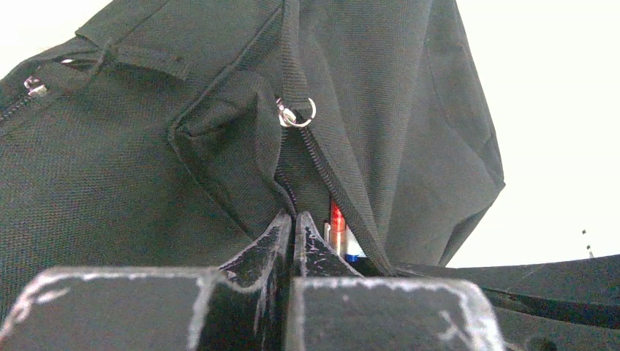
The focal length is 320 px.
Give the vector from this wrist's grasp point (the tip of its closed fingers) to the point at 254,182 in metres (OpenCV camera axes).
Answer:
(-0.021, -0.015, 0.010)

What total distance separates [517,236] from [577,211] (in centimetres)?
15.6

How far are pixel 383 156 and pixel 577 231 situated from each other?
0.48 m

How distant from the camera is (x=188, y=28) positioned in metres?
0.15

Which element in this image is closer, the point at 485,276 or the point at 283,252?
the point at 283,252

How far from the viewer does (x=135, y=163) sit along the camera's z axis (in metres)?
0.14

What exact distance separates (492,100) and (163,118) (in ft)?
1.30

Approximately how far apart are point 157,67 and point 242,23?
5.0 cm

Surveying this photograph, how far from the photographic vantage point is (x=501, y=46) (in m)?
0.41

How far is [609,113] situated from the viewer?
0.44m

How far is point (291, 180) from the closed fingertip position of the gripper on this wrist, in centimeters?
2.0

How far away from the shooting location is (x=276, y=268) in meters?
0.08

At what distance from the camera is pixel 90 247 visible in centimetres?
13.0

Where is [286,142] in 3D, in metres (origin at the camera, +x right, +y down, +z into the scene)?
(-0.011, -0.017, 0.152)

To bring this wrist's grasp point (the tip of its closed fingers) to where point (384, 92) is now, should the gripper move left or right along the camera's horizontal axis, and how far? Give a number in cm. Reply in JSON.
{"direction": "right", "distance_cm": 5.0}

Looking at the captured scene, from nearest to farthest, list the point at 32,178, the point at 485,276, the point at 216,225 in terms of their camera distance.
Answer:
the point at 32,178, the point at 485,276, the point at 216,225

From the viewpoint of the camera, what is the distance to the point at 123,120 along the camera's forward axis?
0.438 ft

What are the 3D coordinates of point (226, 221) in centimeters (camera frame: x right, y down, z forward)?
(-4.4, 2.4, 16.8)

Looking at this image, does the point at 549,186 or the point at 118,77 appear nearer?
the point at 118,77

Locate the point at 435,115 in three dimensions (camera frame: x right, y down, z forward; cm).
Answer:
(11.0, -5.4, 27.4)

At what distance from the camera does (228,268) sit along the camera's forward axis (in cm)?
7.9

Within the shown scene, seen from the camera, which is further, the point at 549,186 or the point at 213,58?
the point at 549,186

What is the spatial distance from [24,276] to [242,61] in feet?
0.41

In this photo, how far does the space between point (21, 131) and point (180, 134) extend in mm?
56

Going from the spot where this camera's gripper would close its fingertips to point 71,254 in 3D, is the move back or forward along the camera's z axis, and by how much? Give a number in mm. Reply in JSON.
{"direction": "back", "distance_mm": 23}

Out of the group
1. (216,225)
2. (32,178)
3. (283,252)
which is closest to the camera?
(283,252)

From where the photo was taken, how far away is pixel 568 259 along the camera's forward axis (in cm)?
46.6
